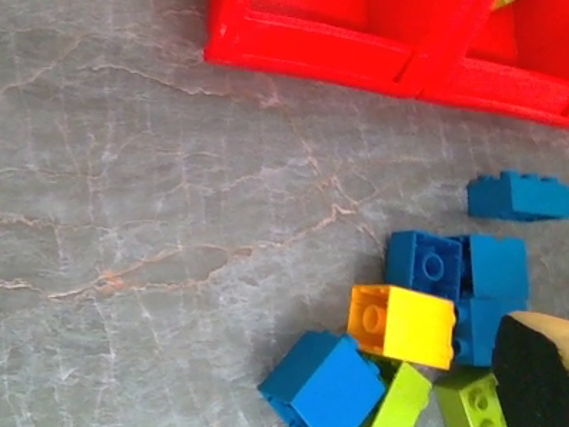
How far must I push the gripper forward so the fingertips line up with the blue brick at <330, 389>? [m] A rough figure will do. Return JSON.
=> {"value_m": 0.10}
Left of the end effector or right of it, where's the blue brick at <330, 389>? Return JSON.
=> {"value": "right"}
